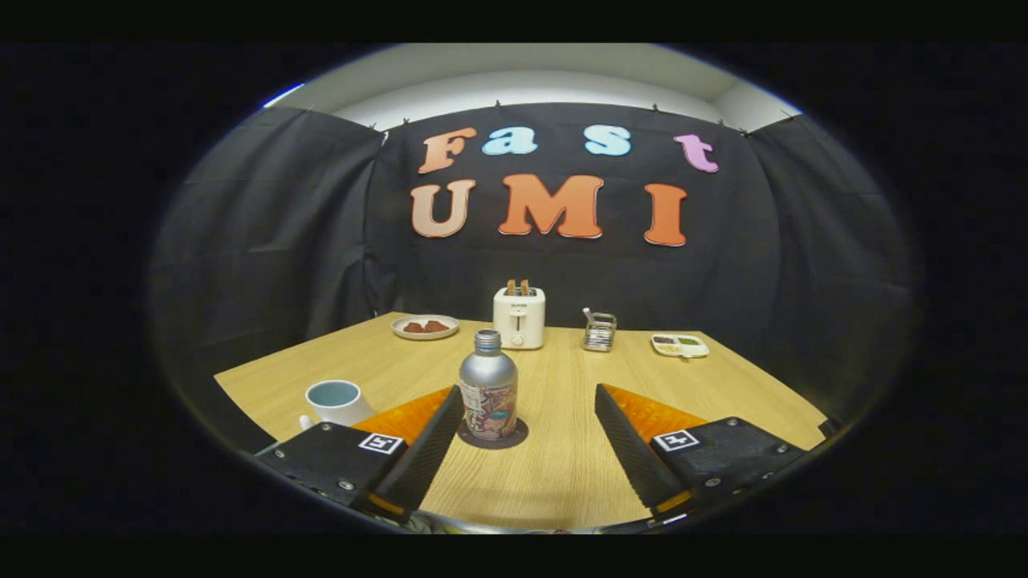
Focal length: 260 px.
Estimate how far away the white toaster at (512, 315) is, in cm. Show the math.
Physical span: about 14.3 cm
Edges: (492, 315), (544, 315)
Apparent span = 544 - 492 = 52 px
Depth = focal length * physical span / apparent span = 260 * 14.3 / 52 = 71.5 cm
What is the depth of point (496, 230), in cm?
96.8
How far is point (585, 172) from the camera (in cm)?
85.7
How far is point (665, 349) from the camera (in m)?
0.651
